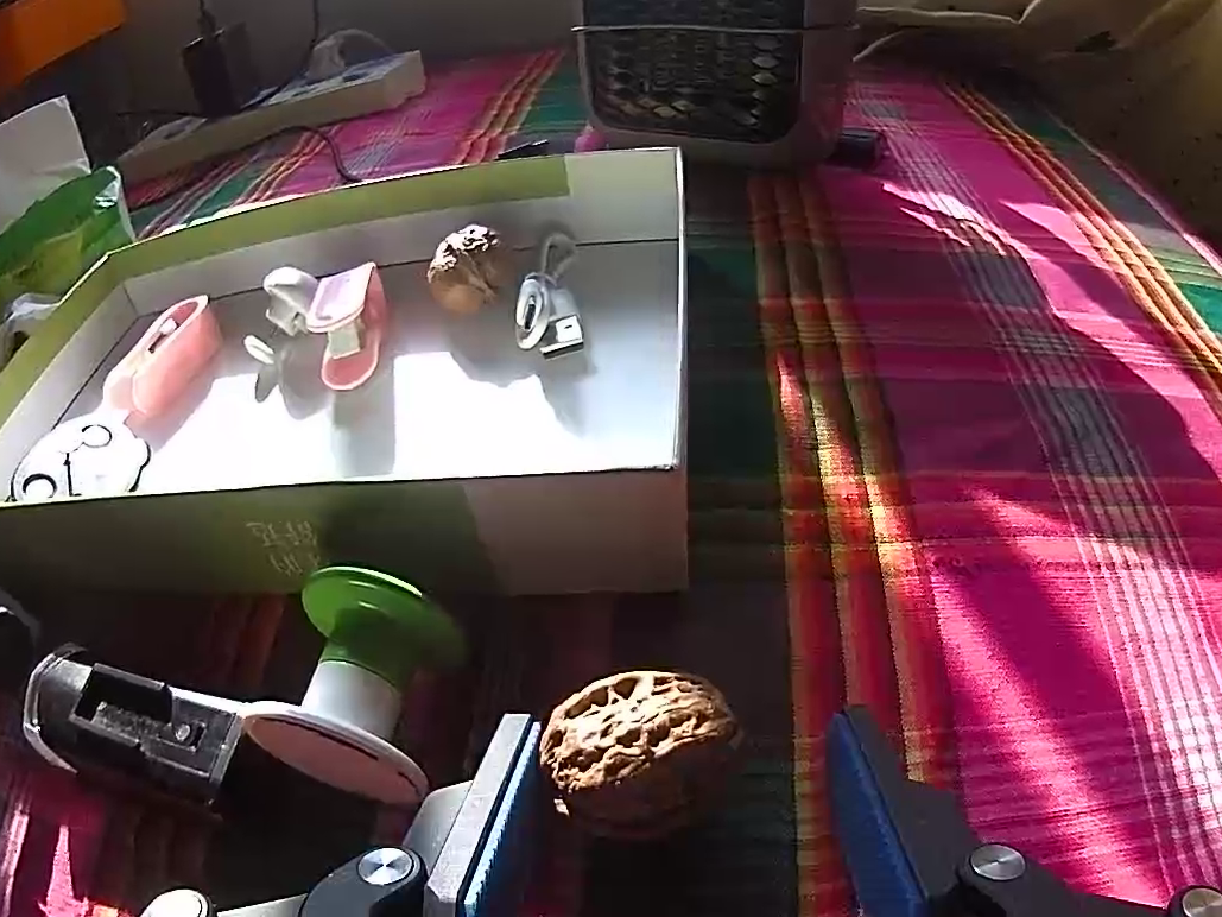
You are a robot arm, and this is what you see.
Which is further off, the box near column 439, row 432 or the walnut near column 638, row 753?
the box
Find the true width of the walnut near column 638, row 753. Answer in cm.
approx. 2.9 cm
